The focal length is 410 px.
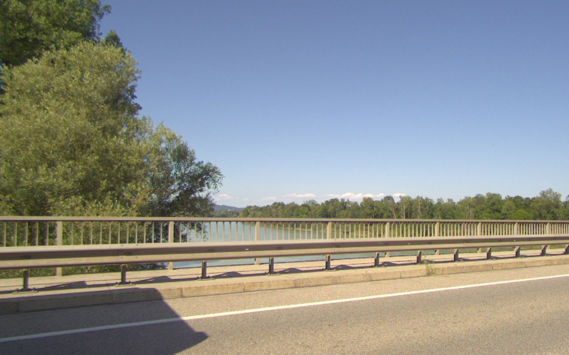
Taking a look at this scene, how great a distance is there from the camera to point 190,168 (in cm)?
1324

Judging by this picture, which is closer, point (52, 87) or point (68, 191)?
point (68, 191)

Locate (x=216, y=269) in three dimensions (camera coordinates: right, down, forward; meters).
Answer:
(-1.28, 1.67, 7.60)

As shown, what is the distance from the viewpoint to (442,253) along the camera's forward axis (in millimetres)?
10852

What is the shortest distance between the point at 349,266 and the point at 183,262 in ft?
11.3

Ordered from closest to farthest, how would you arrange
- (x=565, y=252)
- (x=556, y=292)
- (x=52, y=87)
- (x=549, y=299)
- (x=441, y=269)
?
(x=549, y=299)
(x=556, y=292)
(x=441, y=269)
(x=52, y=87)
(x=565, y=252)

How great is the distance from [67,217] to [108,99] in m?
4.99

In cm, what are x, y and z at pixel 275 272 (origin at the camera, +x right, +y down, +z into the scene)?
(-16, 168, 741)

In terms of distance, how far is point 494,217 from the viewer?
1291 centimetres

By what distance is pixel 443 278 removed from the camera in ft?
26.4

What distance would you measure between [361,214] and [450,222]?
3501 millimetres

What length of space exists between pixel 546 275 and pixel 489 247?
4079 mm

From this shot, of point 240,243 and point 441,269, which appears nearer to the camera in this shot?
point 240,243

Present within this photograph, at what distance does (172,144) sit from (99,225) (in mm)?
6013

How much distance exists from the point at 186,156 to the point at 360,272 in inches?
295

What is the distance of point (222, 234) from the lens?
28.2 feet

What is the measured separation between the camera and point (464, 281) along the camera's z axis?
782cm

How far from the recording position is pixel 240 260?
8.69 m

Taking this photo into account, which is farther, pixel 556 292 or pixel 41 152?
pixel 41 152

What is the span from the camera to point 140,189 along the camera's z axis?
8726 millimetres

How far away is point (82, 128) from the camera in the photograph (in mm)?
9381

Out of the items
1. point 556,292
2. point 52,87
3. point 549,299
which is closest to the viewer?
point 549,299

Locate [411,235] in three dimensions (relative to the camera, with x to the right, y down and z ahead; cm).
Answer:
(288, 128, 914)
